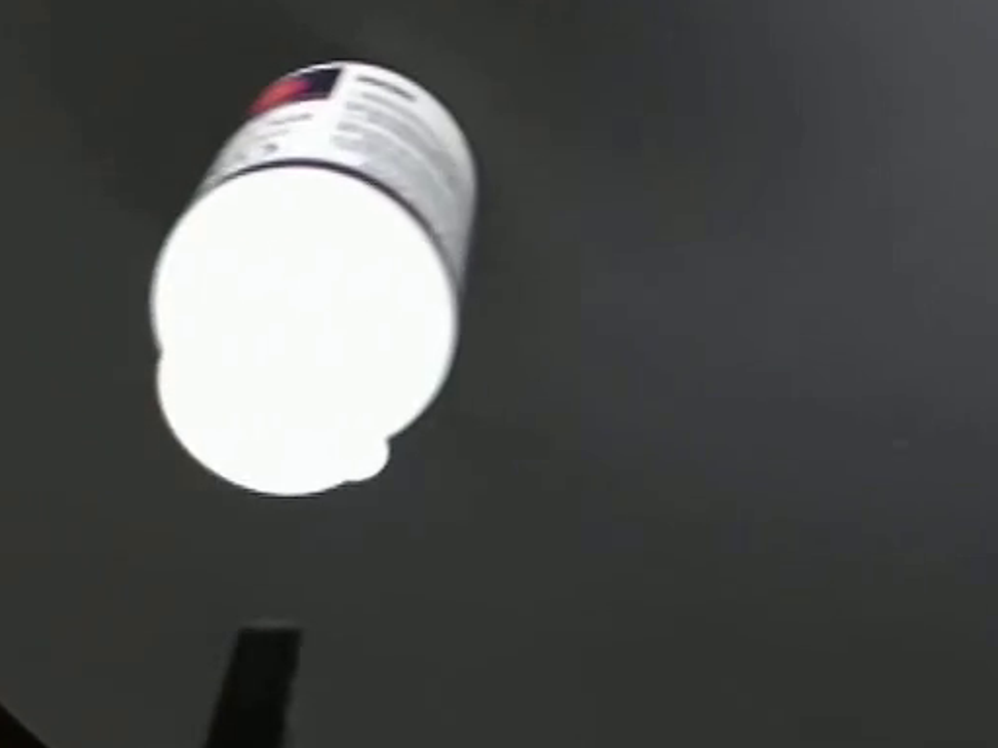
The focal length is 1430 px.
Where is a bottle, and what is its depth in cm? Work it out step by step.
Pixel: (307, 293)
Opposite edges: (190, 201), (453, 364)
Span in the image = √((453 − 190)² + (364 − 201)²) = 309 px
Physical span ≈ 5.6 cm
Distance from the camera = focal length × physical span / span in the image = 1430 × 5.6 / 309 = 25.9 cm
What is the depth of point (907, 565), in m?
0.370
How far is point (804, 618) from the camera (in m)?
0.383
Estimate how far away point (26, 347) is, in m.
0.356
